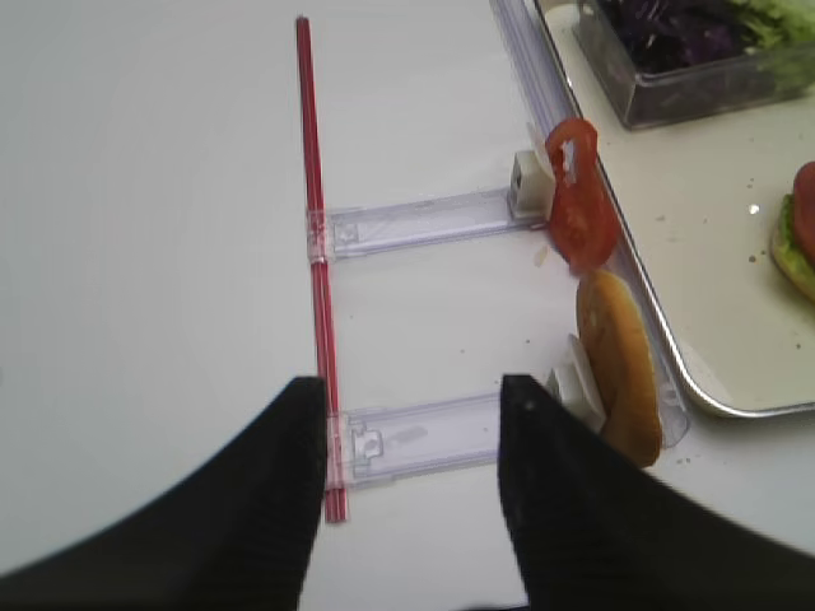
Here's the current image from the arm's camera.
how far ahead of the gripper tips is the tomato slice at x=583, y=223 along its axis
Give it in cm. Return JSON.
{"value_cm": 25}
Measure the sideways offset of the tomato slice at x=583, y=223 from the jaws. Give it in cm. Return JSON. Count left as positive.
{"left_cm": -10}
